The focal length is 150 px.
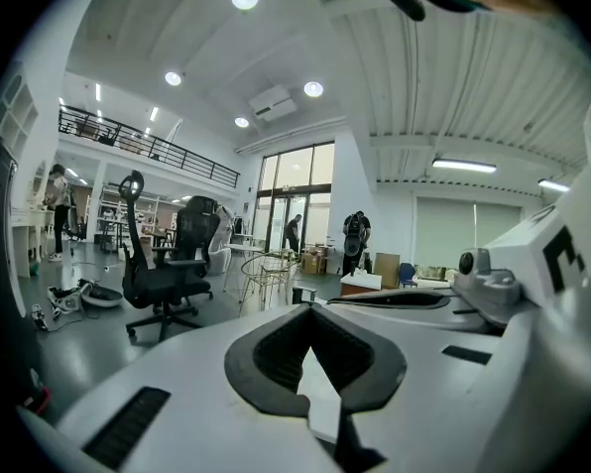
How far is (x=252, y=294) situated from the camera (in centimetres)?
200.6

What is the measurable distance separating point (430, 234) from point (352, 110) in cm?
343.6

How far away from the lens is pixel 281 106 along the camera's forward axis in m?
3.94

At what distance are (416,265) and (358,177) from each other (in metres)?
2.80

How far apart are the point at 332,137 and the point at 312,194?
7.004 ft

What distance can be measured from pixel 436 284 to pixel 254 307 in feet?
12.90

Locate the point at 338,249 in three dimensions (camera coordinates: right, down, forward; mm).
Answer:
(1162, 353, 3914)

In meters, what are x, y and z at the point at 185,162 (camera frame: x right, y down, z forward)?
(-3.959, -2.621, 4.401)

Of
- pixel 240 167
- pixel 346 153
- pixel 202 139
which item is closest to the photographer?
pixel 346 153

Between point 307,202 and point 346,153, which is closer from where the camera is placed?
point 346,153

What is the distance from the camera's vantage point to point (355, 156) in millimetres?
3809

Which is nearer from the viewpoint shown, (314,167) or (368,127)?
(368,127)

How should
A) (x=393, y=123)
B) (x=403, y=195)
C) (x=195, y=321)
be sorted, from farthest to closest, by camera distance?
(x=403, y=195)
(x=393, y=123)
(x=195, y=321)

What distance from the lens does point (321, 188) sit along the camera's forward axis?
4588 mm

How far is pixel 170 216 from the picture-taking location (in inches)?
177.03

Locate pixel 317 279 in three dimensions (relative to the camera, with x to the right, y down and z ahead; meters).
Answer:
(0.490, 0.954, 3.230)

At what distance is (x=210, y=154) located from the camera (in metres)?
5.07

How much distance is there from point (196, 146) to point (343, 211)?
572.8cm

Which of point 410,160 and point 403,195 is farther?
point 403,195

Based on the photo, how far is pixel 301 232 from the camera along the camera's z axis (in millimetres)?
4912

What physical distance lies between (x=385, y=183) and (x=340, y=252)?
2.20m

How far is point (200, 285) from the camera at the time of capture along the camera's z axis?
930 millimetres

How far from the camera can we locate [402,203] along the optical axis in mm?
3218
